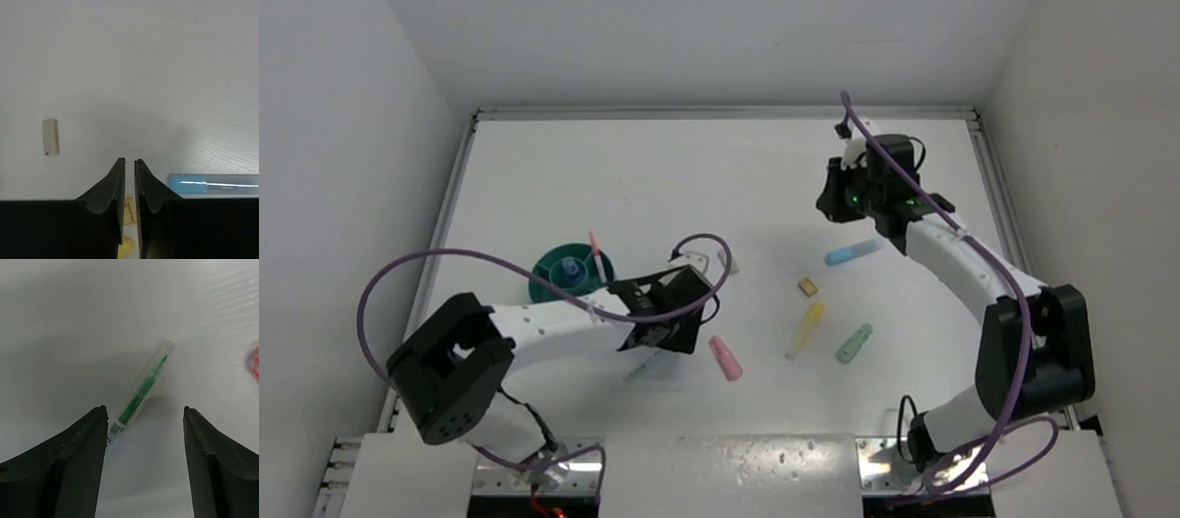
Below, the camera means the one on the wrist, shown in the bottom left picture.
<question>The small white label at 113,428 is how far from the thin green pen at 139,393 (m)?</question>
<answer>roughly 0.03 meters</answer>
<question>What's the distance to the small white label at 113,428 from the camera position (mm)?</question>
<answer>roughly 181 millimeters</answer>
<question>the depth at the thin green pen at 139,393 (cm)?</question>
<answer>roughly 17 centimeters</answer>
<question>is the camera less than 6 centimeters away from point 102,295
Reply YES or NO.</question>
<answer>NO</answer>
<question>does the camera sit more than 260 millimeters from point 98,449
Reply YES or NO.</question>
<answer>NO</answer>
